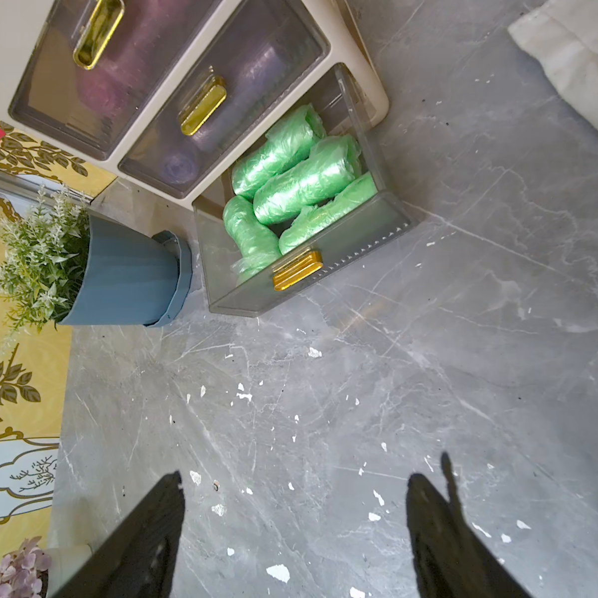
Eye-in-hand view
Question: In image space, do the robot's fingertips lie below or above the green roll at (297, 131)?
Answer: Below

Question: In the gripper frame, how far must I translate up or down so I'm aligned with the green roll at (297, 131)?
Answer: Up: 0.079 meters

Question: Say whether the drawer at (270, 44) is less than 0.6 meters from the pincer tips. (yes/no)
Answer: Yes

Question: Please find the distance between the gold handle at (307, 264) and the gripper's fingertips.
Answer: Around 0.190 meters

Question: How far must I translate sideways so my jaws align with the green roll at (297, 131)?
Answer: Right: 0.007 meters

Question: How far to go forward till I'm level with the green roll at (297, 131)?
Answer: Around 0.270 meters

